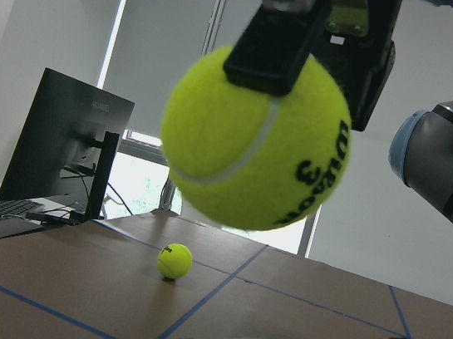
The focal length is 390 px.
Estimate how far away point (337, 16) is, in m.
0.201
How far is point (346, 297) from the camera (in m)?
0.959
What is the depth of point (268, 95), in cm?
12.7
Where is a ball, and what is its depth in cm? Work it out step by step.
Pixel: (174, 263)
Endpoints: (174, 243), (174, 278)
Span in pixels = 278 − 243 = 35 px
Real span ≈ 6.6 cm
Depth = focal length × real span / span in pixels = 390 × 6.6 / 35 = 73.5 cm
